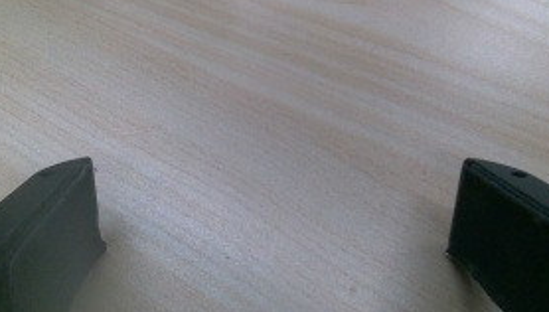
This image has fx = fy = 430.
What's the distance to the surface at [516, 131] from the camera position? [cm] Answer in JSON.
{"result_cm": 15.9}
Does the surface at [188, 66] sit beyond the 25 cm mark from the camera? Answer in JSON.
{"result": false}
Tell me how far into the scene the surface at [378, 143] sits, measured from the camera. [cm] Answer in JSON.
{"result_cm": 15.3}
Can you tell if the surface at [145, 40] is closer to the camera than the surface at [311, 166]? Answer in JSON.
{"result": false}
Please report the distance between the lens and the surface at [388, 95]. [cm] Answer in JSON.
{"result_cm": 16.4}
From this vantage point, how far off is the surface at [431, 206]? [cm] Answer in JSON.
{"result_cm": 14.1}
